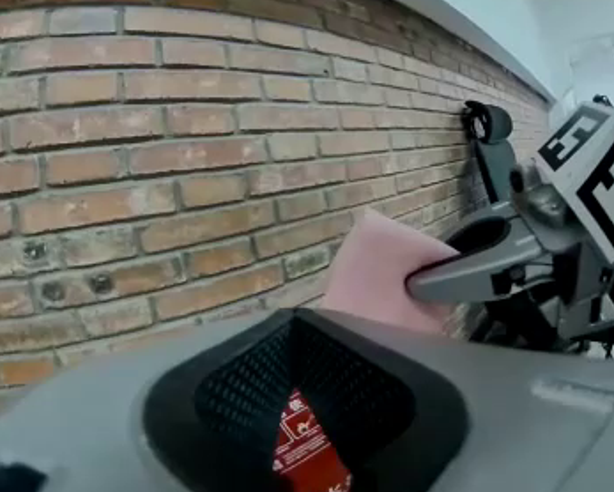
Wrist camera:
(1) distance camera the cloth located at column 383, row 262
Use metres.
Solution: Approx. 0.215 m
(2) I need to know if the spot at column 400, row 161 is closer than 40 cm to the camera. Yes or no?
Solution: No
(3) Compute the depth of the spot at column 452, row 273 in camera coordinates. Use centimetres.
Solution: Approx. 19.1 cm
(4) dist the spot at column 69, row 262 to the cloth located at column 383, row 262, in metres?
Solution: Approx. 0.415 m
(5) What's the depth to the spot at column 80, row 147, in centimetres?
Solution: Approx. 28.8 cm
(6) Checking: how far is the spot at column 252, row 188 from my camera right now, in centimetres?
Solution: Approx. 45.6 cm
